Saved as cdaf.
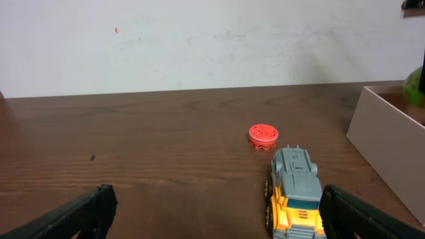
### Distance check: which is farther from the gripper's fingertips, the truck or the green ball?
the green ball

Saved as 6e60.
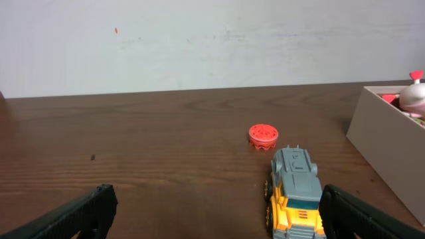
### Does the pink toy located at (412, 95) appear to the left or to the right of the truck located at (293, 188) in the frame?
right

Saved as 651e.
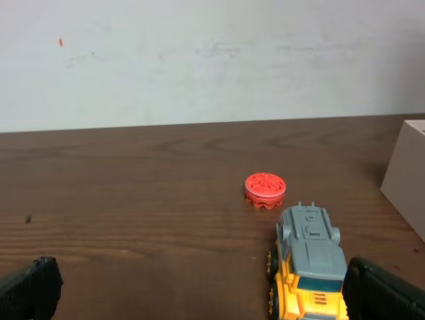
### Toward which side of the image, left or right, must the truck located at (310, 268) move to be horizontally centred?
left

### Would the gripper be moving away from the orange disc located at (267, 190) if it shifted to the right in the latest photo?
no

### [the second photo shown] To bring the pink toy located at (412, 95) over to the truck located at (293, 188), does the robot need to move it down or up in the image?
down

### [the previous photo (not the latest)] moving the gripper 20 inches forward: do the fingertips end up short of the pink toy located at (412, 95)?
no

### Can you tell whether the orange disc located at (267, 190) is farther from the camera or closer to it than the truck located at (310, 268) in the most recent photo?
farther

